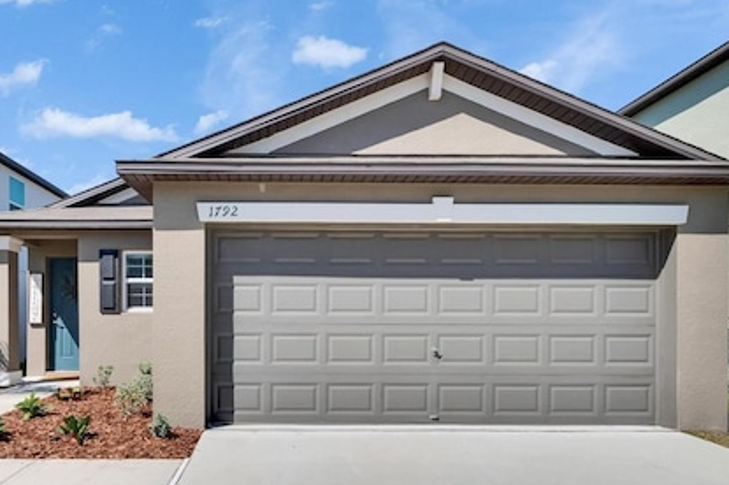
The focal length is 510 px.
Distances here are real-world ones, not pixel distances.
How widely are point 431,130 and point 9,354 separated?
9.08 meters

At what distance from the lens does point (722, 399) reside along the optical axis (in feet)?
24.4

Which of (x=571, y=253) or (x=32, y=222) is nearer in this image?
(x=571, y=253)

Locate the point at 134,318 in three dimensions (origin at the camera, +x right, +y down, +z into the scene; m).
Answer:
(-4.36, 1.44, 9.09)

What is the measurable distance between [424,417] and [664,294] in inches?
142

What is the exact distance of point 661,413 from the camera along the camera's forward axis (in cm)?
742

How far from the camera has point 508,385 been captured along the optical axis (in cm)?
720

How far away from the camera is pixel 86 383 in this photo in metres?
8.91

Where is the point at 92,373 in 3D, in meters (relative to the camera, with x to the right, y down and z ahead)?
(-5.17, 2.47, 8.92)

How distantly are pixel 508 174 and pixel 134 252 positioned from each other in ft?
21.8

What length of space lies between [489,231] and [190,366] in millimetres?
4444

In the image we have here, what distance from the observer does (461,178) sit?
7.07 m

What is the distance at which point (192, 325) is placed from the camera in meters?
6.32

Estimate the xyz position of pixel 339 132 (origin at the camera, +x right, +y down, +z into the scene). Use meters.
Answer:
(-0.39, -1.55, 7.58)

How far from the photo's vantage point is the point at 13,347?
9455 mm

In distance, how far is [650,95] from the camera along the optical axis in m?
14.8

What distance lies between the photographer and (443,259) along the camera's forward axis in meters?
7.31

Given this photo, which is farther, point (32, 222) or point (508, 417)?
point (32, 222)

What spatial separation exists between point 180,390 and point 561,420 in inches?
204

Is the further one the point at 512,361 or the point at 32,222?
the point at 32,222

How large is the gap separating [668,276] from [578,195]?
1.62 metres
